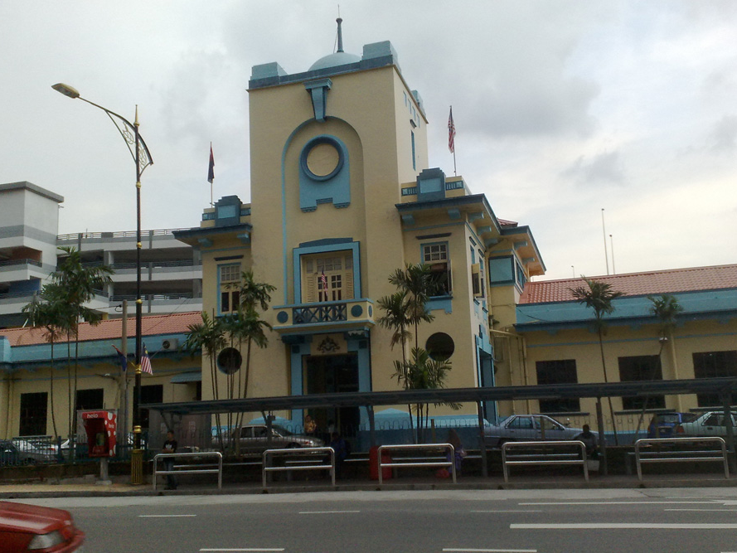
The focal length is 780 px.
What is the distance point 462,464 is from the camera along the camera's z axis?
20551 mm

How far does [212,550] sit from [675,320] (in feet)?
78.2

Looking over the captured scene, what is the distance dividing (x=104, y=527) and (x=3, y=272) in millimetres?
55793

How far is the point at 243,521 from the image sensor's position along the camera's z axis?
1297 cm

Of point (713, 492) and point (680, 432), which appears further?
point (680, 432)

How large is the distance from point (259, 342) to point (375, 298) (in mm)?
4537

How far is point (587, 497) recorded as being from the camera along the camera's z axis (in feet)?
50.8

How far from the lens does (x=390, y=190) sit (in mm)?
29169

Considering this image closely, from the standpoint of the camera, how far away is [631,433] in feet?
74.7

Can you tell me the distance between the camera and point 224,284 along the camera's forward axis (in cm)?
3114

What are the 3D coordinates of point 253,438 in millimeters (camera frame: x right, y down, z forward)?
(-3861, 5414, 26045)

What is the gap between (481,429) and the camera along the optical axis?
19853mm

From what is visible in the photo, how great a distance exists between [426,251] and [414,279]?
4.05m

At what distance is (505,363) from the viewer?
108 feet

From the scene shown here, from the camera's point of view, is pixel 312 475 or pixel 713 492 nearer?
pixel 713 492

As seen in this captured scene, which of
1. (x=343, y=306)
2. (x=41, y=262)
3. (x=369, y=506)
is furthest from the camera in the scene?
(x=41, y=262)

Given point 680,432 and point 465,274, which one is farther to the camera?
point 465,274

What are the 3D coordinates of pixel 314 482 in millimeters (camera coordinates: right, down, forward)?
(-1423, 5427, 20546)

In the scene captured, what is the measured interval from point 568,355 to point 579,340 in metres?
0.77

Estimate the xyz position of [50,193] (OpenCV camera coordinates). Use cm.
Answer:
(-2687, -700, 6540)

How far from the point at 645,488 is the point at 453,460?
14.3 feet

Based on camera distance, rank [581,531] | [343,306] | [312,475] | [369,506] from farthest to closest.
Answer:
1. [343,306]
2. [312,475]
3. [369,506]
4. [581,531]

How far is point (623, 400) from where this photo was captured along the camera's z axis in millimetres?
29961
